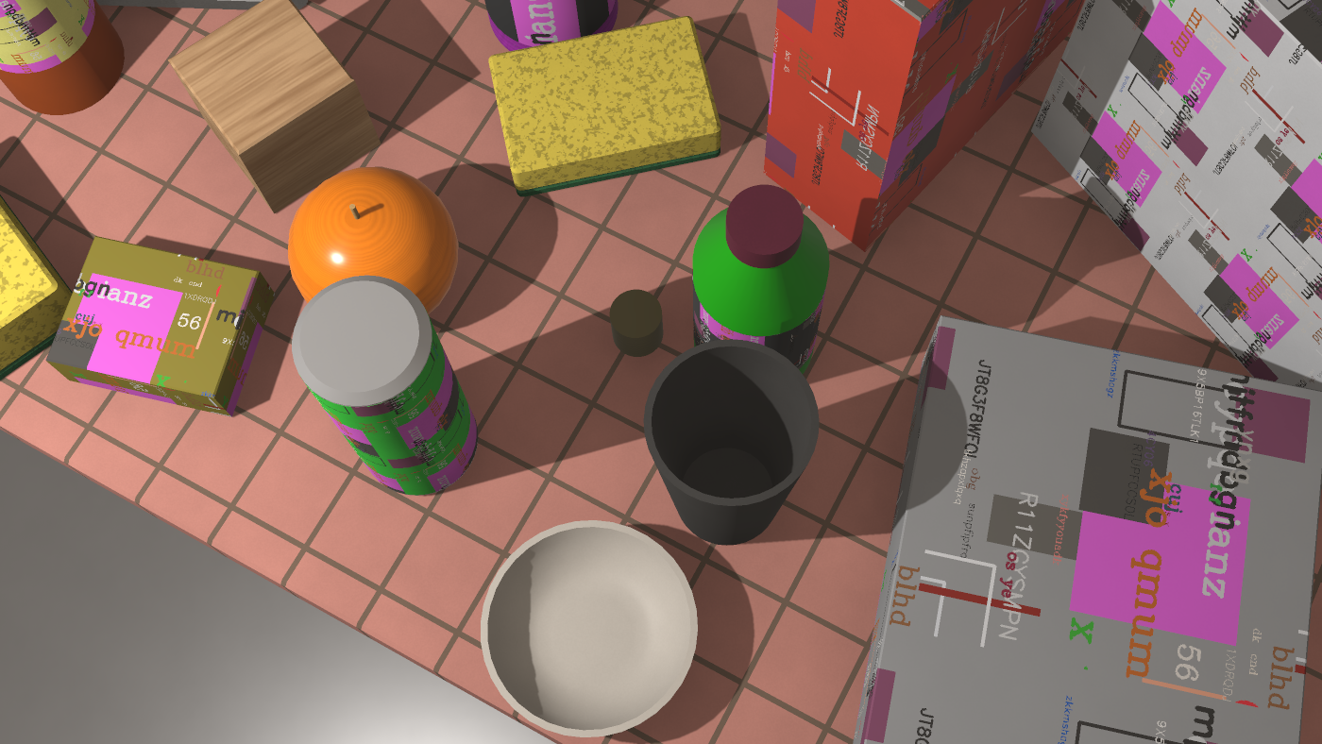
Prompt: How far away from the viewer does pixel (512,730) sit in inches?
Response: 58.0 inches

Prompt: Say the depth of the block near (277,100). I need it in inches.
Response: 26.9 inches

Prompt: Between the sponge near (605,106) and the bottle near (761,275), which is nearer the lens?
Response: the bottle

